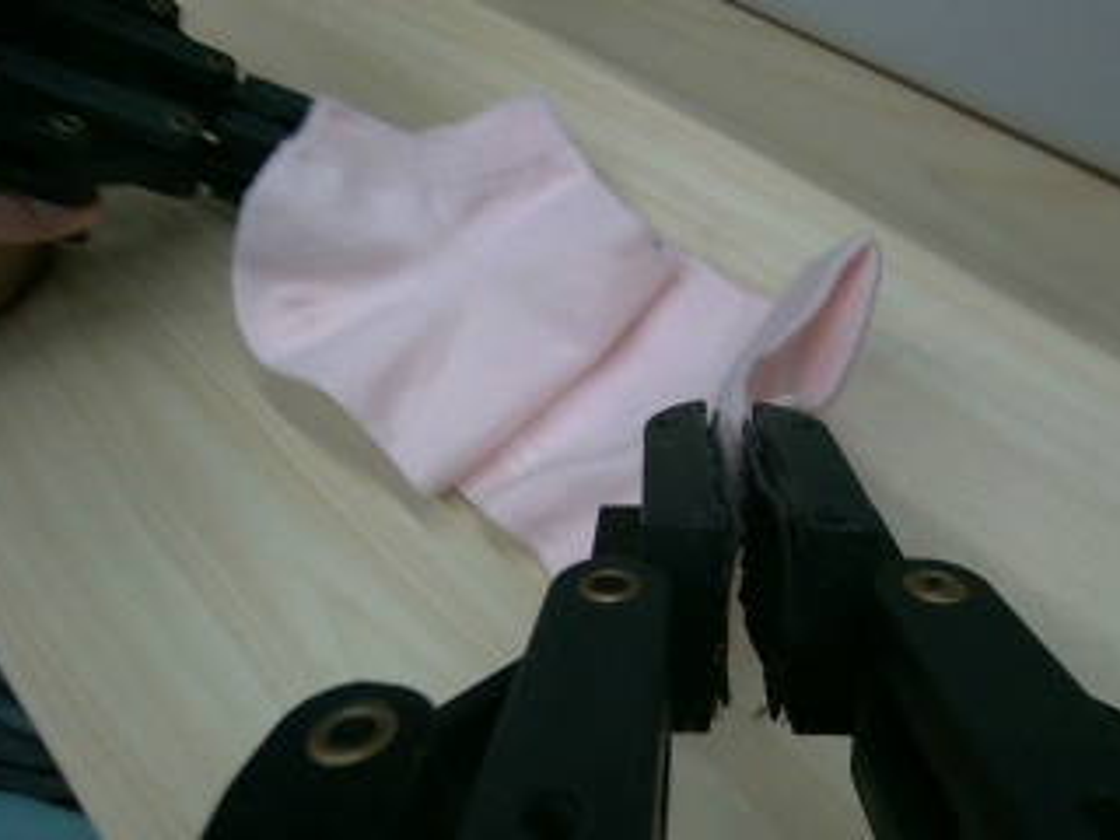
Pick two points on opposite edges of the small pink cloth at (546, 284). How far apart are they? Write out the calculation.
True size ≈ 8.6 cm
Opposite edges: (460, 488), (594, 172)
Apparent size = sqrt((594 - 460)^2 + (488 - 172)^2) = 343 px
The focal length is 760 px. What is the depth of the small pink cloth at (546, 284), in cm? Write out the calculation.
Distance = focal length * true size / apparent size = 760 * 8.6 / 343 = 19.1 cm
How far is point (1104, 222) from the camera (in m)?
0.183
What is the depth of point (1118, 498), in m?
0.156
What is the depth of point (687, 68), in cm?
22.7
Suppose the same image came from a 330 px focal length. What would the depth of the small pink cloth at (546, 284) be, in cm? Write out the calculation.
Distance = focal length * true size / apparent size = 330 * 8.6 / 343 = 8.3 cm
